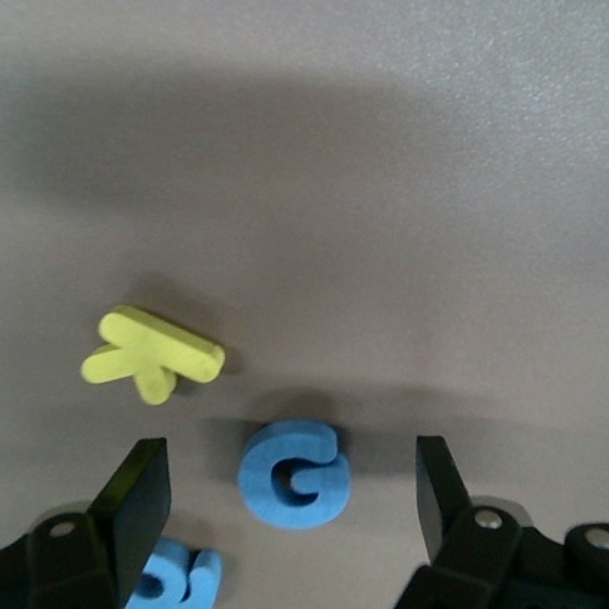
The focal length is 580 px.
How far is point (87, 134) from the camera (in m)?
0.15
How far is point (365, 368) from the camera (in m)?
0.16
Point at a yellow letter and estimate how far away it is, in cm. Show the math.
Position in the image: (151, 355)
Edges: (140, 394), (170, 323)
Size in pixels = sqrt((170 - 140)^2 + (394 - 323)^2) = 77 px
Physical size ≈ 2.1 cm
Depth = focal length * physical size / size in pixels = 580 * 2.1 / 77 = 15.8 cm
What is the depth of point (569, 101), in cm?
14.0
